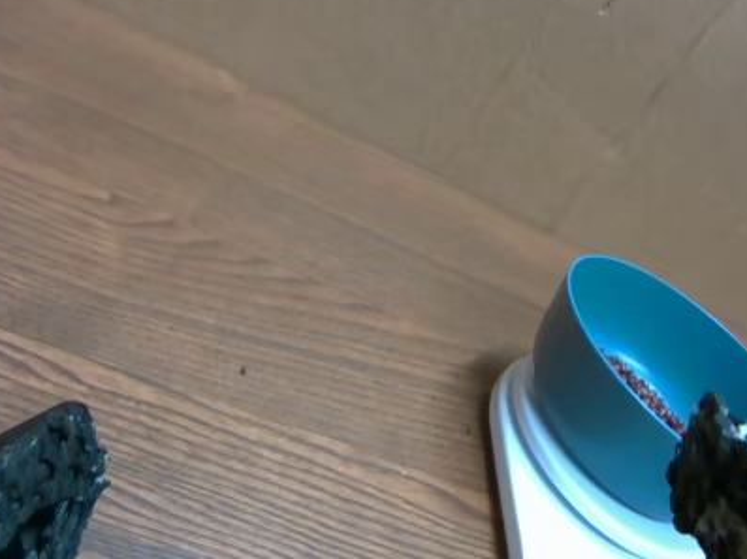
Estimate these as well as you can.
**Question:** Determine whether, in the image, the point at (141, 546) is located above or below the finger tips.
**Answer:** Below.

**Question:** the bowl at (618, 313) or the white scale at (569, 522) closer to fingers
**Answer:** The white scale.

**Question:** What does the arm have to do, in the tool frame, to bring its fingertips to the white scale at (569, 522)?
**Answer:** 0.086 m to the right, then 0.204 m down, then 0.142 m forward.

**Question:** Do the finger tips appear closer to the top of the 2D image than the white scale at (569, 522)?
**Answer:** Yes.

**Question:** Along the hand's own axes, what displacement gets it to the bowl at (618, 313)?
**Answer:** 0.150 m to the right, then 0.171 m down, then 0.281 m forward.

